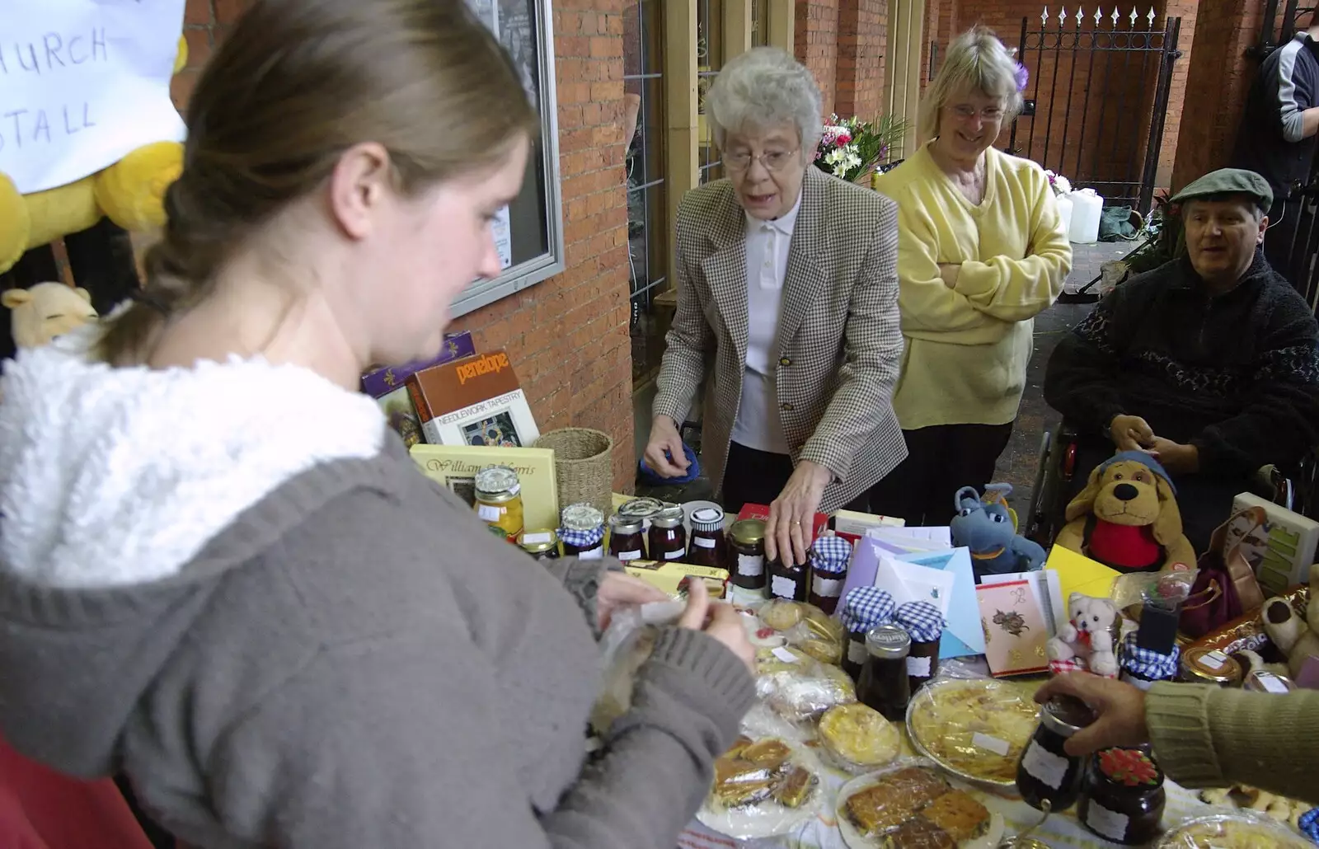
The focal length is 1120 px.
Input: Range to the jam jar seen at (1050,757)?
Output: Somewhere near 142.7 cm.
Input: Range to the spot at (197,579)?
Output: Somewhere near 85.8 cm.
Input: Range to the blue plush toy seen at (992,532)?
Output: Somewhere near 186.5 cm.
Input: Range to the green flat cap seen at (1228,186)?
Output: Somewhere near 246.0 cm.
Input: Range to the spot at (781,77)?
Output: Somewhere near 203.7 cm.
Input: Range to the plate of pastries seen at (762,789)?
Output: Somewhere near 147.9 cm.
